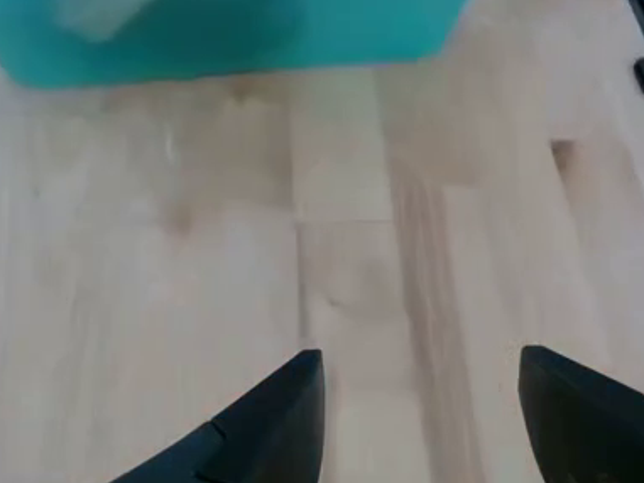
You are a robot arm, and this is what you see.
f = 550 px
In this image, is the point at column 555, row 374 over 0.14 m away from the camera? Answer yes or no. No
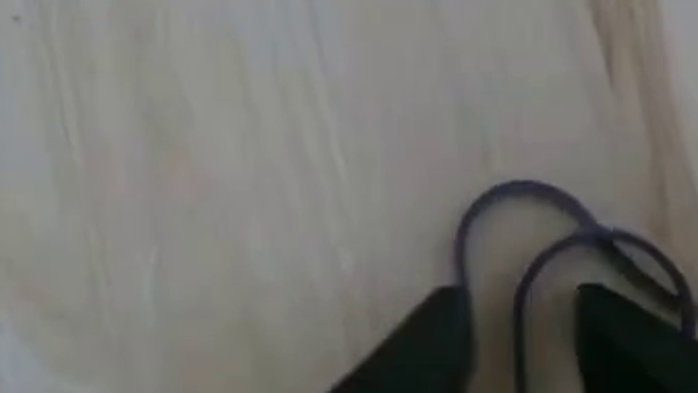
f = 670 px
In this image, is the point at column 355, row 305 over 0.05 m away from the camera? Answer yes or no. Yes
